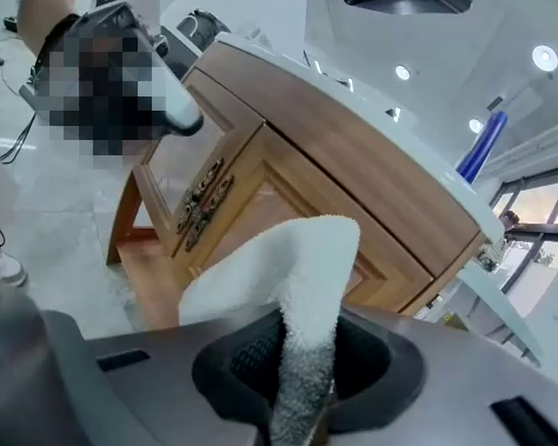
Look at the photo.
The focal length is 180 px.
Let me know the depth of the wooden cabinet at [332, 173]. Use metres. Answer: Depth: 0.159 m.
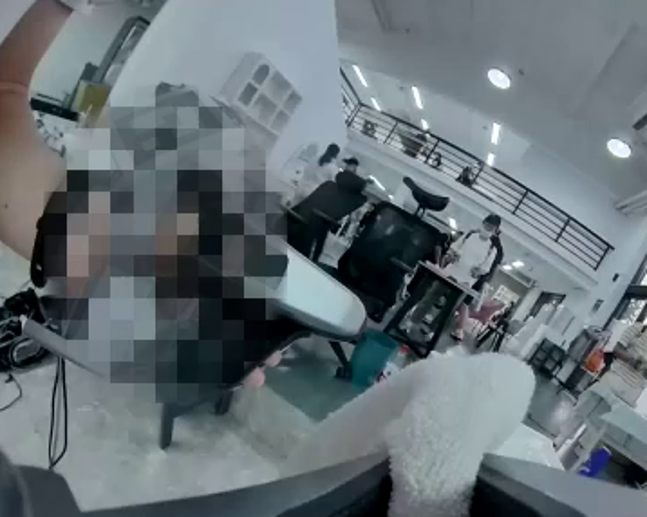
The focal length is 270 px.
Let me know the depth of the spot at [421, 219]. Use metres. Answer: Depth: 1.936 m.
